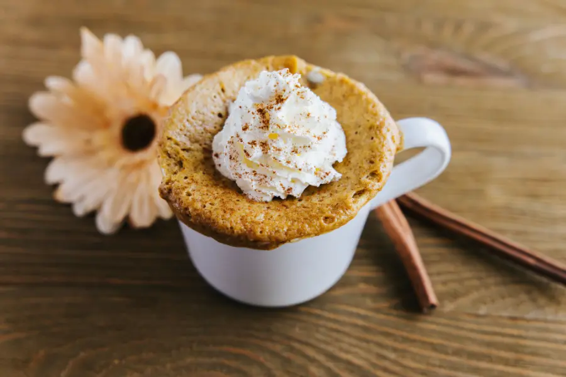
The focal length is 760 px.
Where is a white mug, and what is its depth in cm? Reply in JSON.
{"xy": [317, 251], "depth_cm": 28.8}
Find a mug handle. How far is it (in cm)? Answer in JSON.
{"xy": [419, 162], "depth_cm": 30.5}
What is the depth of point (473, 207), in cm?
36.0
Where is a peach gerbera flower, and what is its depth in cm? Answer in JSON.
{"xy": [108, 129], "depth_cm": 35.1}
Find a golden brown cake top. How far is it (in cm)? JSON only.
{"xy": [273, 216], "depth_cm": 27.0}
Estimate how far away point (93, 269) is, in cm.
33.7
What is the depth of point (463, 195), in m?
0.363
